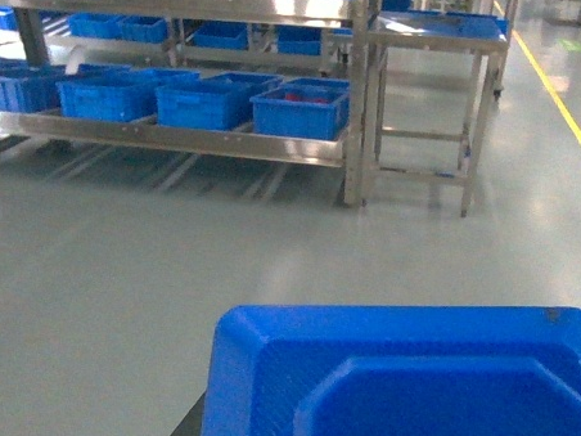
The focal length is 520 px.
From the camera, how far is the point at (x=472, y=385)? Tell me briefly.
5.9 centimetres, roughly.
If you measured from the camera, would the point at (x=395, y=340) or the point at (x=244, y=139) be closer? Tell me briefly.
Going with the point at (x=395, y=340).
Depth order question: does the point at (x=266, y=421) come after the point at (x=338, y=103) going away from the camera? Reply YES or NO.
NO
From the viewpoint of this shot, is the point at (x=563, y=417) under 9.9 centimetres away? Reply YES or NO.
YES
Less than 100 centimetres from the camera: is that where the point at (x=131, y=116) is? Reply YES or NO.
NO
